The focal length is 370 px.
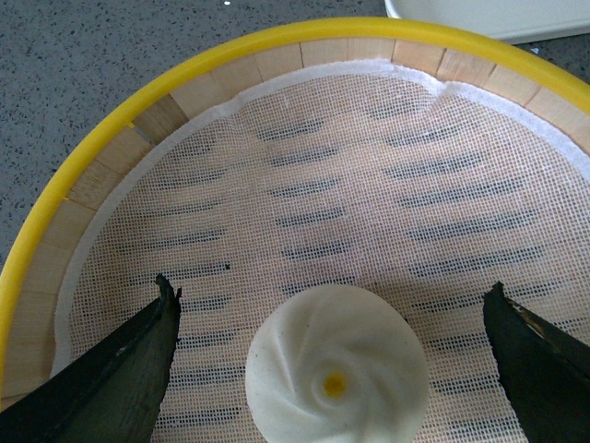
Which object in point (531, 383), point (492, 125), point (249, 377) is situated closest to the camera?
point (531, 383)

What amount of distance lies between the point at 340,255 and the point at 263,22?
148 millimetres

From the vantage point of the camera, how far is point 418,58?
0.128m

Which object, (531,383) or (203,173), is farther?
(203,173)

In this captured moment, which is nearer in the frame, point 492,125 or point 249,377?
point 249,377

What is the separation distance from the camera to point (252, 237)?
149 mm

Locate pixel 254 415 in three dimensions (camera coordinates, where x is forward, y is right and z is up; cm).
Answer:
(10.7, -1.2, -5.5)

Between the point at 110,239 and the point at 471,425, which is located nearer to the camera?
the point at 471,425

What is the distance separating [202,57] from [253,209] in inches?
2.33

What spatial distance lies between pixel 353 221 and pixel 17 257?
118mm

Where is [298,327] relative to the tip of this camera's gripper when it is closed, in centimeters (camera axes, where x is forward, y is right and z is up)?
(0.5, -0.8, -0.7)

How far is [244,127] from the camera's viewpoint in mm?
151

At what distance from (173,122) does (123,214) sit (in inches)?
1.63

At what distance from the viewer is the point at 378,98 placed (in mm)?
143

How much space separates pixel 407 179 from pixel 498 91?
43 mm

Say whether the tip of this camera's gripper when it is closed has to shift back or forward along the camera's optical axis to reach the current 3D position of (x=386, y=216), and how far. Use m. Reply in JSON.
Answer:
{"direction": "forward", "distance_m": 0.042}

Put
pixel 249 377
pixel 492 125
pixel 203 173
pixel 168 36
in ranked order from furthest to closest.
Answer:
1. pixel 168 36
2. pixel 203 173
3. pixel 492 125
4. pixel 249 377

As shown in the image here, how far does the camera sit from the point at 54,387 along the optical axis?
0.211 feet

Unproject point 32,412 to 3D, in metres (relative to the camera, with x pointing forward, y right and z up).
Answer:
(0.059, -0.042, -0.030)

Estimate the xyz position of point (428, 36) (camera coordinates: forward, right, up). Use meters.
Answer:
(0.122, 0.045, 0.064)

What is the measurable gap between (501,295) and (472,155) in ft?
0.213

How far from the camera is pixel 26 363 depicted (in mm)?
119

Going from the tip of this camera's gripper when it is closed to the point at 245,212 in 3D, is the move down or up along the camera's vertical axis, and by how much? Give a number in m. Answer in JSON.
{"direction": "up", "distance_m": 0.027}

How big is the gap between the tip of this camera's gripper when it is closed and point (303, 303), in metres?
0.011

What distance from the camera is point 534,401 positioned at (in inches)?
3.15

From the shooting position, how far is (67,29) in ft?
0.754

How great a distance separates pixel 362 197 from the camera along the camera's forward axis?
0.147m
